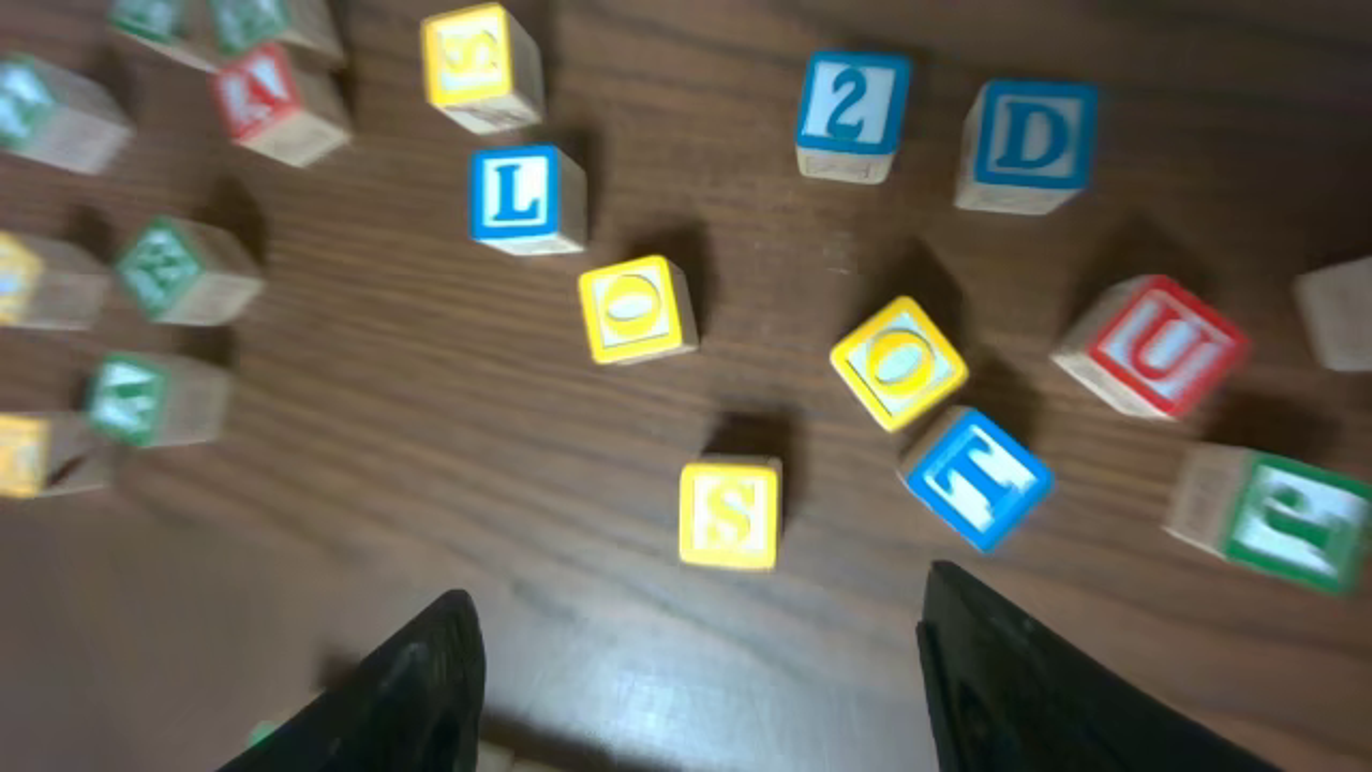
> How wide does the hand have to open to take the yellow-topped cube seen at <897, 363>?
1.2 inches
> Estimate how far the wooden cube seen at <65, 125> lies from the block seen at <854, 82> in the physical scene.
12.2 inches
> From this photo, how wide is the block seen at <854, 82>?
1.2 inches
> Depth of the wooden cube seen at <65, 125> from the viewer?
11.0 inches
